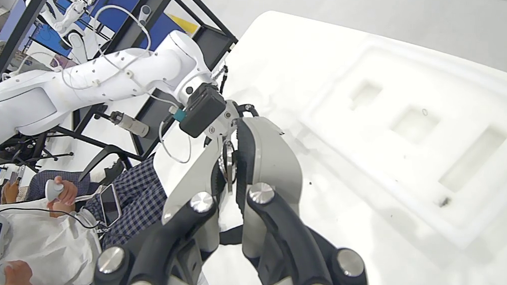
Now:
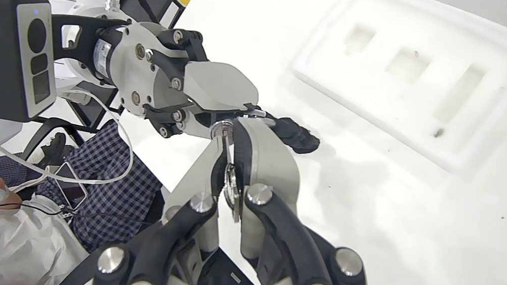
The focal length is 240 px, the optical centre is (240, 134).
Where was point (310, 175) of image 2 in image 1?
hidden
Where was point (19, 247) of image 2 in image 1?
[54, 250]
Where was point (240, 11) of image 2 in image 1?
[265, 66]
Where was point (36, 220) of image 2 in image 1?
[75, 230]
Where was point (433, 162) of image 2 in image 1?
[441, 236]
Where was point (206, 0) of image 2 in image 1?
[240, 55]
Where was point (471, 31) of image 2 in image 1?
[490, 90]
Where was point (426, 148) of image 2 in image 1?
[427, 218]
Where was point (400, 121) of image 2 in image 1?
[401, 184]
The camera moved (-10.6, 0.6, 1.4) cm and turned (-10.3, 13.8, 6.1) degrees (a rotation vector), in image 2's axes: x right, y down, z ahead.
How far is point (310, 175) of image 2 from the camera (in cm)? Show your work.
In image 1: hidden, so can't triangulate
Estimated depth ~ 43.7 cm
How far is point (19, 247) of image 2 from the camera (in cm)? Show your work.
In image 1: (54, 250)
Lens distortion: too large to triangulate
Estimated depth ~ 60.6 cm
